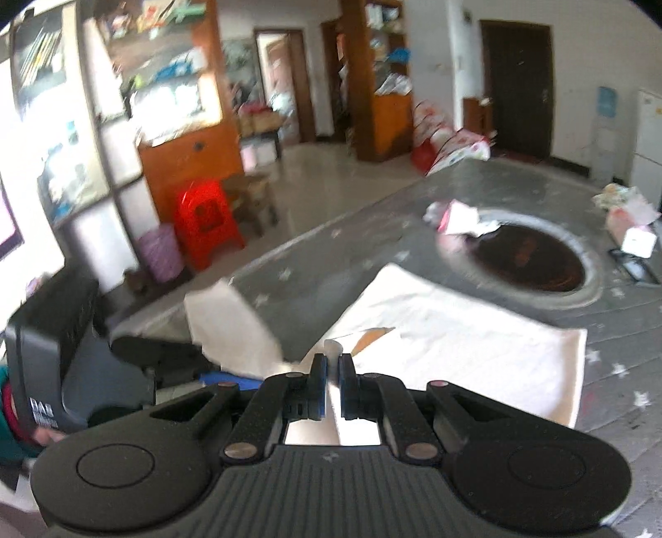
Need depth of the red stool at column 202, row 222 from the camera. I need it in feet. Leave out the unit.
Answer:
5.7
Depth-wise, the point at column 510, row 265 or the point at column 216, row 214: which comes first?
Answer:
point at column 510, row 265
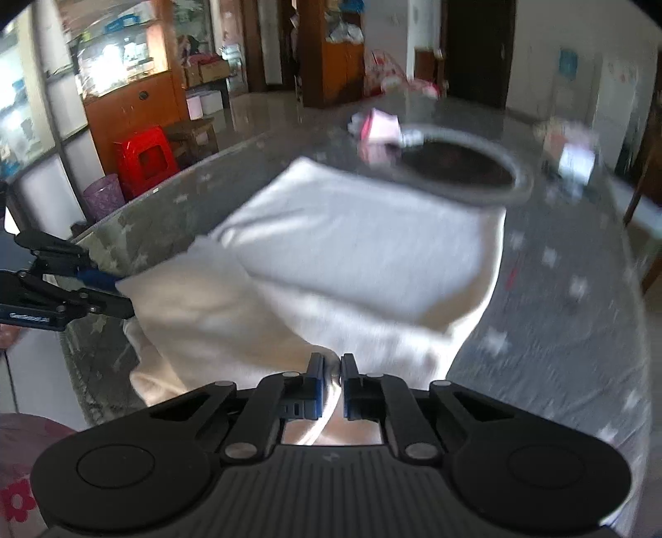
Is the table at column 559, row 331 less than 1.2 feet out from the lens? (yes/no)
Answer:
Yes.
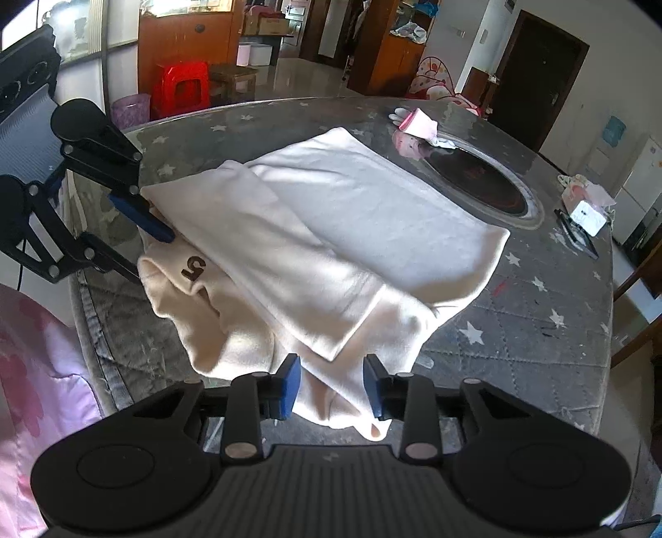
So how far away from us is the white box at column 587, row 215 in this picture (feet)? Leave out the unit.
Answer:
1.6
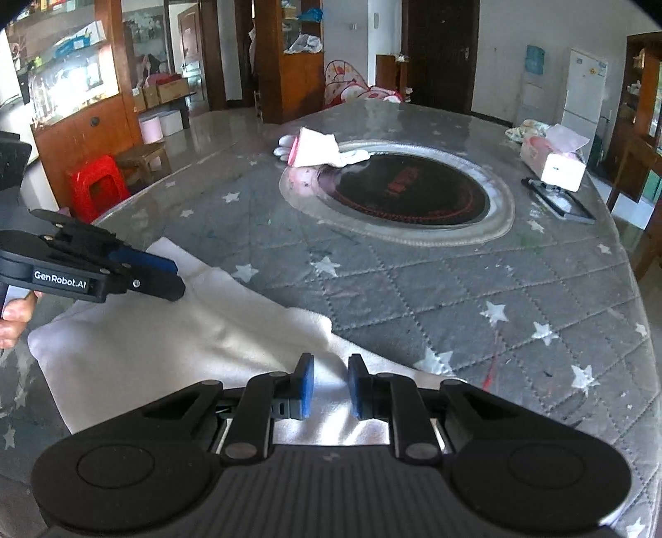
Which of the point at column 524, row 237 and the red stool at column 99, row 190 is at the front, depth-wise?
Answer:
point at column 524, row 237
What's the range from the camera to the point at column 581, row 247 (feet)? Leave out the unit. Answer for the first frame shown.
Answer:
1.4
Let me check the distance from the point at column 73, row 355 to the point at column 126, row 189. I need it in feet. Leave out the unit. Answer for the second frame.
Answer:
5.8
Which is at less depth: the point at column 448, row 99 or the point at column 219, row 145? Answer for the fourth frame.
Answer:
point at column 219, row 145
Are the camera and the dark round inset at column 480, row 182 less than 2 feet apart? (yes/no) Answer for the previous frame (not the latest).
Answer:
Yes.
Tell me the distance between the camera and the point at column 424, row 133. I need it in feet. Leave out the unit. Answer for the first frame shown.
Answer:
11.0
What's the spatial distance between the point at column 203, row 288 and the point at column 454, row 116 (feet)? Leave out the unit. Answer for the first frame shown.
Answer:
11.0
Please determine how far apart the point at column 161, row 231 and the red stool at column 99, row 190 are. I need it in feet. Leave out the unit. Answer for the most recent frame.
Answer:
5.2
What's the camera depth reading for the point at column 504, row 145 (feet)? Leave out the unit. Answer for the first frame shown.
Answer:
11.7
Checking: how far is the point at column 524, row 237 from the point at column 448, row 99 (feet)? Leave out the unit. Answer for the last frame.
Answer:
14.1
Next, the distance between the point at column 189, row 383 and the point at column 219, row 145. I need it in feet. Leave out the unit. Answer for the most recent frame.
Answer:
10.2
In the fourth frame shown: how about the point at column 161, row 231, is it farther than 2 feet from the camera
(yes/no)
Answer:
No.
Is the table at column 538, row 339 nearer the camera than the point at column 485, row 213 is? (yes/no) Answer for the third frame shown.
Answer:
Yes.
